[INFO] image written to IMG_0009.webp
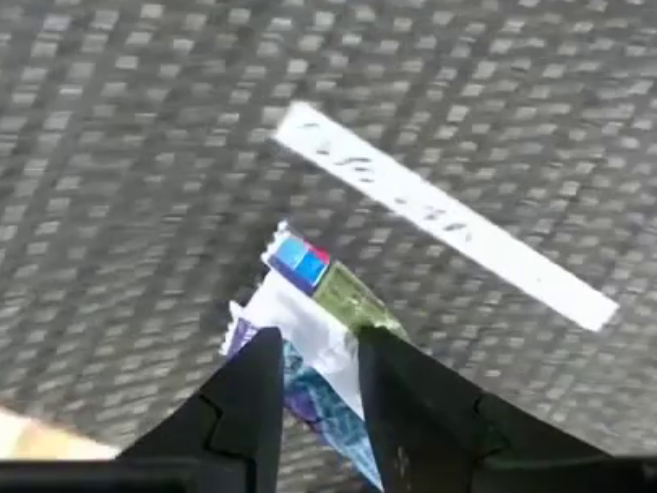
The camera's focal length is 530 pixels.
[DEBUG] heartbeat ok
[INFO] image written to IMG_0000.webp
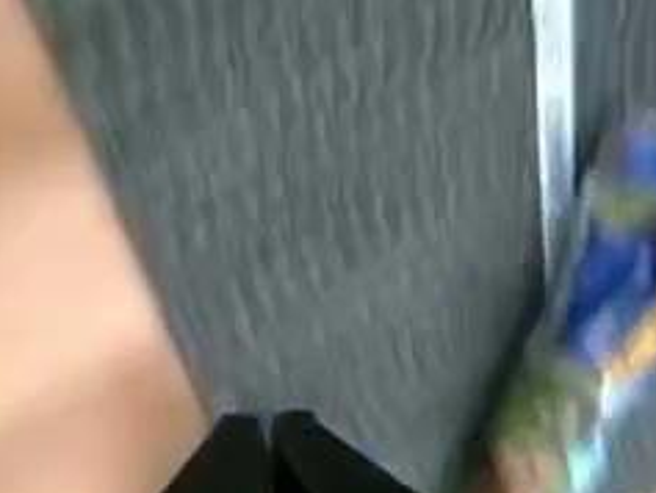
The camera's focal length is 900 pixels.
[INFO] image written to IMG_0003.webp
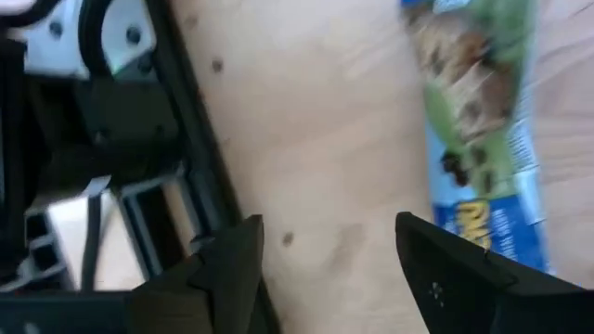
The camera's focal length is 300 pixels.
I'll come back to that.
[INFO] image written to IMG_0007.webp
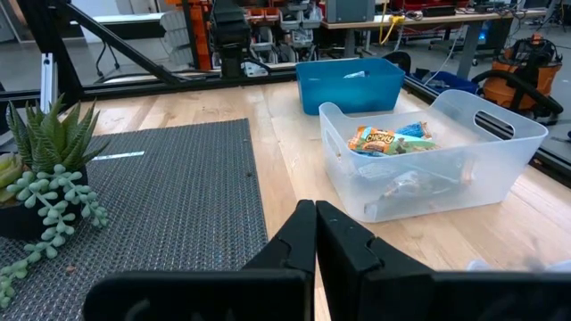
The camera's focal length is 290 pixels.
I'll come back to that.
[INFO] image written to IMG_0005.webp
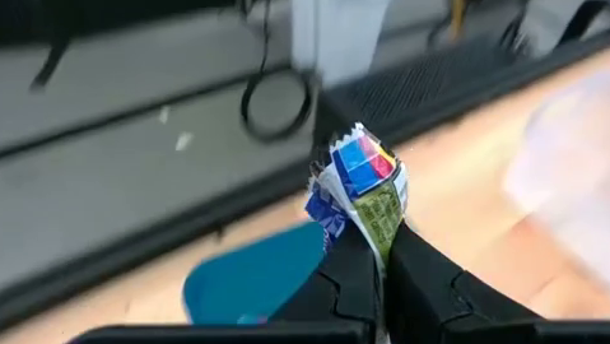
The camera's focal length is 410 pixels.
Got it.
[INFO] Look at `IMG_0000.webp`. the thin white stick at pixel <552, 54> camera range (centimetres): 18
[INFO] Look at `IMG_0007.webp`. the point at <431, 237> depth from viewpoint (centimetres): 26
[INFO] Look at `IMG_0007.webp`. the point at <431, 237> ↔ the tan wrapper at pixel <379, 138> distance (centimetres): 12
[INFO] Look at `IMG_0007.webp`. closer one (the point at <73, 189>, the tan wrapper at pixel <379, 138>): point at <73, 189>
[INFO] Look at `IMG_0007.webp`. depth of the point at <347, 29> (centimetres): 242
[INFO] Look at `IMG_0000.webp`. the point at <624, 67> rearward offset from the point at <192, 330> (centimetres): 3
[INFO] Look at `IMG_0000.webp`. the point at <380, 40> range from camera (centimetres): 16
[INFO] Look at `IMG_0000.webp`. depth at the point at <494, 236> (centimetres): 20
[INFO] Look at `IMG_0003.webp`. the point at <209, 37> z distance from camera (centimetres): 18
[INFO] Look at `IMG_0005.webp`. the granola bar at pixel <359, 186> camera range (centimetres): 10
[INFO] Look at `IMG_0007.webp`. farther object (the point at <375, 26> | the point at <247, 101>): point at <375, 26>
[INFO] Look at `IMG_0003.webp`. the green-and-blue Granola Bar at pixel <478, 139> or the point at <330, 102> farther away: point at <330, 102>
